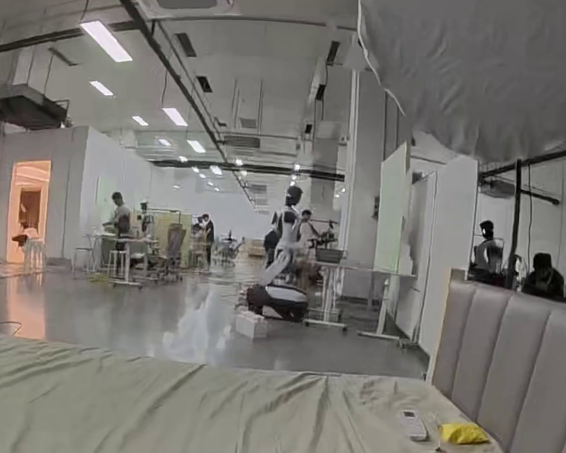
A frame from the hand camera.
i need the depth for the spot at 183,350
264.2 centimeters

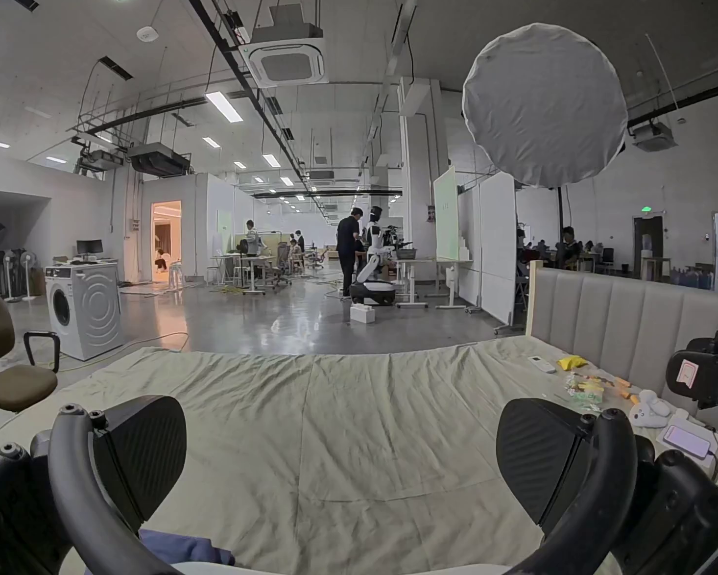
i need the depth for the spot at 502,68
86.6 centimeters

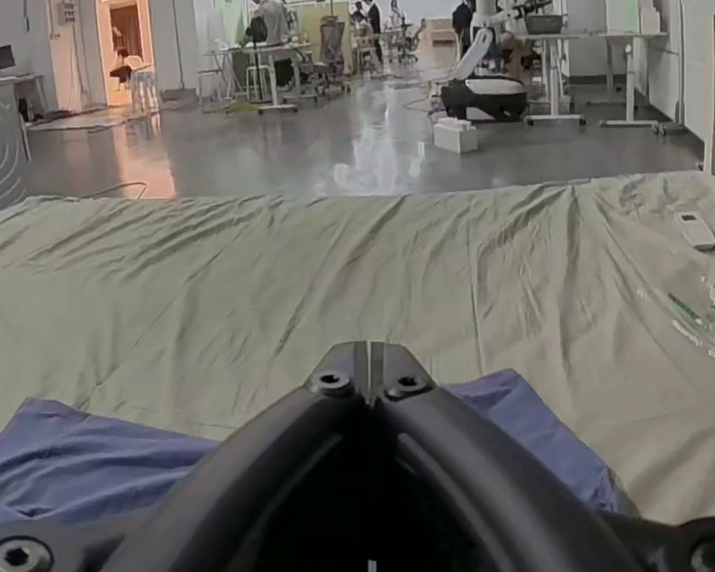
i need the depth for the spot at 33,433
52.4 centimeters

